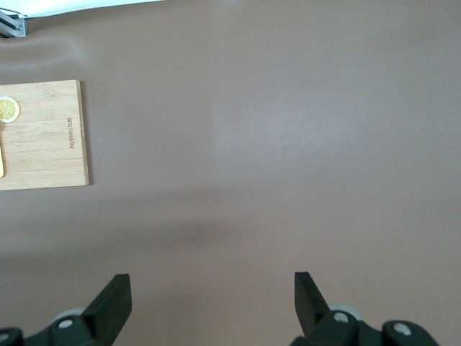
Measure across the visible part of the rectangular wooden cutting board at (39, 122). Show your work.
Real size ~ 23.3 cm
Edge pixels: (37, 83), (44, 186)
Size in the image = sqrt((44 - 37)**2 + (186 - 83)**2) = 103 px
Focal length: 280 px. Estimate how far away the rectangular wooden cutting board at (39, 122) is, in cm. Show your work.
Depth = focal length * real size / size in the image = 280 * 23.3 / 103 = 63.3 cm
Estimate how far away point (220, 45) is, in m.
0.607
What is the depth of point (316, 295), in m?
0.119
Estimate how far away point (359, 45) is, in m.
0.590
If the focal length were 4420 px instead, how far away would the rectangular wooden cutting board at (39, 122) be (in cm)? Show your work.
Depth = focal length * real size / size in the image = 4420 * 23.3 / 103 = 999.9 cm
